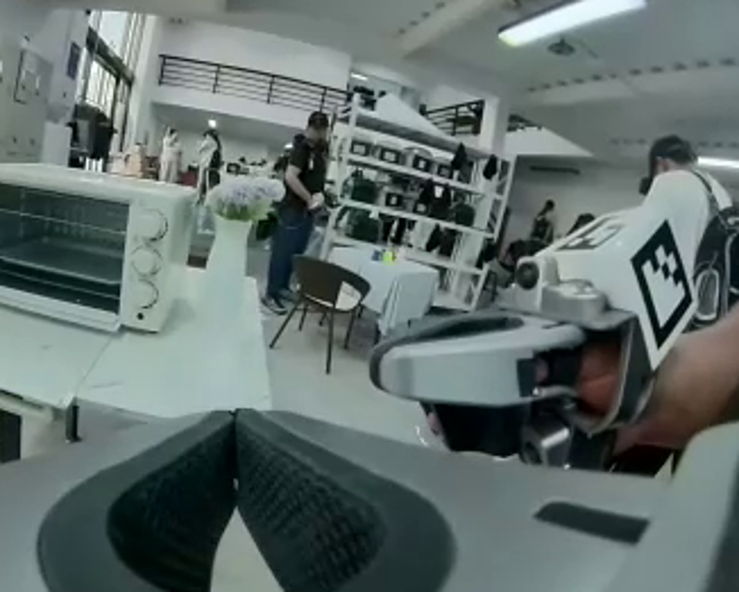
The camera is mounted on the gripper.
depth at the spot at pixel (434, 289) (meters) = 3.0
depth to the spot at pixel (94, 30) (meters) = 2.7
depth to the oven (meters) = 0.6
